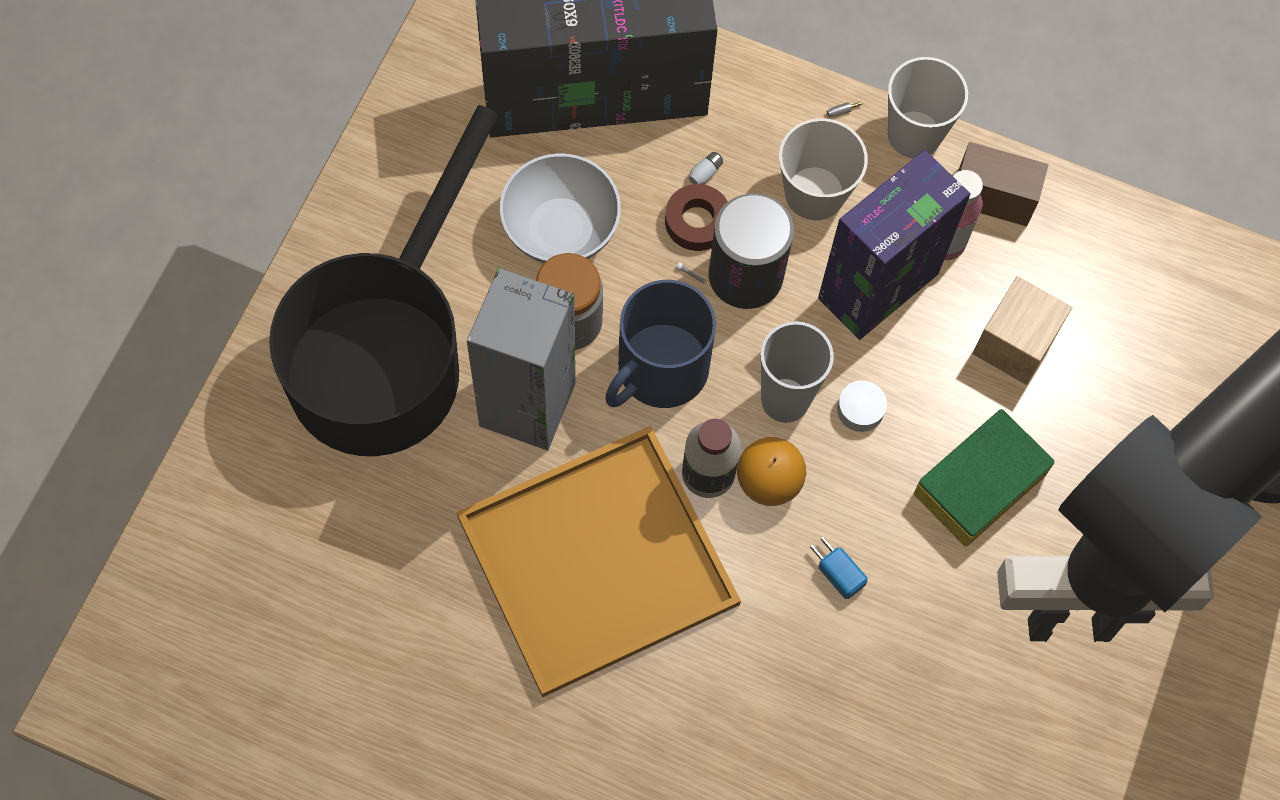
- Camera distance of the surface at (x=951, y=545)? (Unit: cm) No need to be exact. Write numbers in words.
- one hundred eighty-three centimetres
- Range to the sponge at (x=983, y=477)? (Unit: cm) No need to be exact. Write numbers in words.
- one hundred eighty-one centimetres
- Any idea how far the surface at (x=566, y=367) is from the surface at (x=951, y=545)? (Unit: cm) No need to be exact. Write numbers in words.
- forty centimetres
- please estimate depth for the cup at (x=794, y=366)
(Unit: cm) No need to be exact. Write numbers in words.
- one hundred eighty-six centimetres
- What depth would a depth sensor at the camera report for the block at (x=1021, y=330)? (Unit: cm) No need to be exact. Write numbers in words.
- one hundred eighty-four centimetres
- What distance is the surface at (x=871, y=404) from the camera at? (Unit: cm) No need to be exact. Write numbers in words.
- one hundred eighty-six centimetres
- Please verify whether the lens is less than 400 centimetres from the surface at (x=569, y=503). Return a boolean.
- true
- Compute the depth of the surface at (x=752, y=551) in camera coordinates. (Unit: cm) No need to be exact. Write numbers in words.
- one hundred eighty-two centimetres
